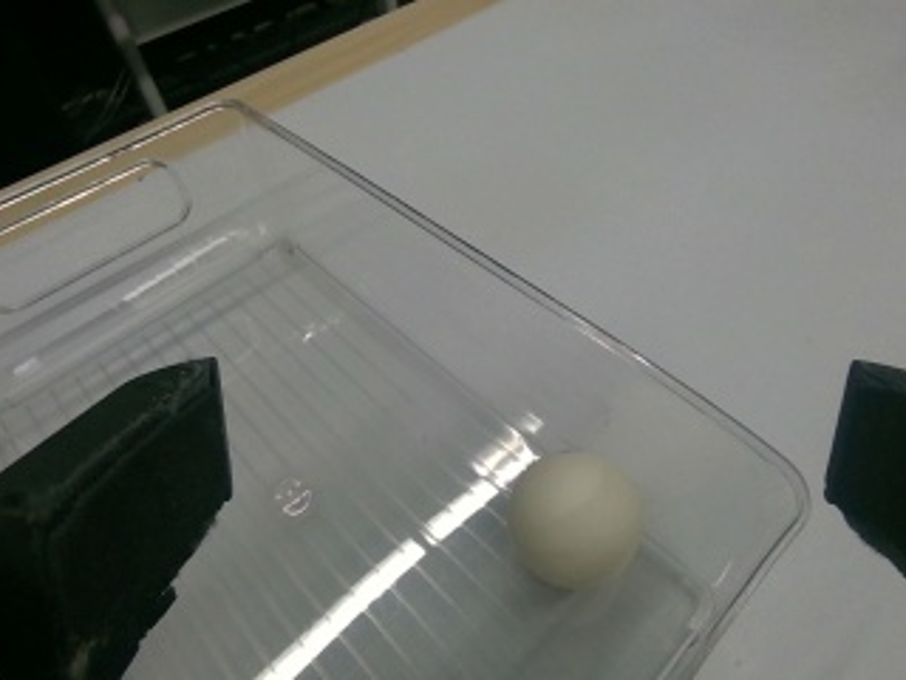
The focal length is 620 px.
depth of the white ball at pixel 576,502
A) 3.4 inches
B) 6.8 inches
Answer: B
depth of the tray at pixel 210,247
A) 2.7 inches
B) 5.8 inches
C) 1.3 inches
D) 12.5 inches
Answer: D
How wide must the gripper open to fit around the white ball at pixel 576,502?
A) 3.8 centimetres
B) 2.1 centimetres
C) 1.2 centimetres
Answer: A
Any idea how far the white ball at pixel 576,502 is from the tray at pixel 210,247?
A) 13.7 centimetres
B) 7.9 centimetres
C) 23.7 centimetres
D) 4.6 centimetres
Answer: C
